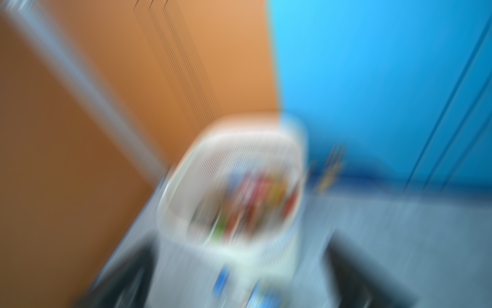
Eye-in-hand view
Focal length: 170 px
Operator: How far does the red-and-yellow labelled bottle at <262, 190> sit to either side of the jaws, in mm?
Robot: Right: 51 mm.
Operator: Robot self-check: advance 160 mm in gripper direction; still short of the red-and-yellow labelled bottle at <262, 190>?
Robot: Yes.
